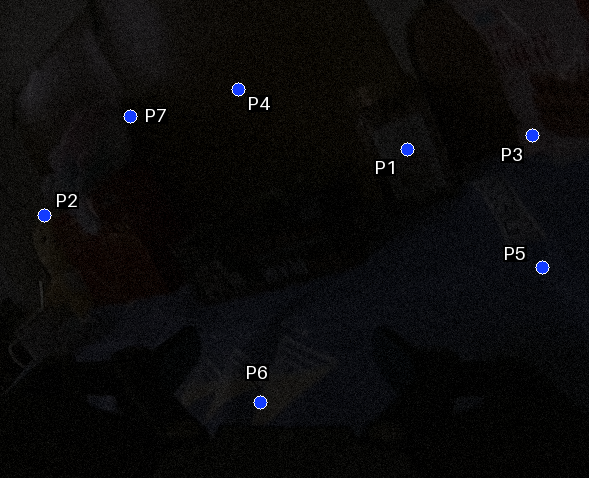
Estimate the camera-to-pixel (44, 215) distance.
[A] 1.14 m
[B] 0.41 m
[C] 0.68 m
C

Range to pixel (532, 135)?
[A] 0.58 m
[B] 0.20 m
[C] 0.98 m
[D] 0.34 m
D

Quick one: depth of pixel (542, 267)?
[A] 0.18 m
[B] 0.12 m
A

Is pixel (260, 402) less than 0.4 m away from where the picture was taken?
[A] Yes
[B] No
A

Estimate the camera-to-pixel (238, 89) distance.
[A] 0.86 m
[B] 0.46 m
B

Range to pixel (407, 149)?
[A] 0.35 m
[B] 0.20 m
A

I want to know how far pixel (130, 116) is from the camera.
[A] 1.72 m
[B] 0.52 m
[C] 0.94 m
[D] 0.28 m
B

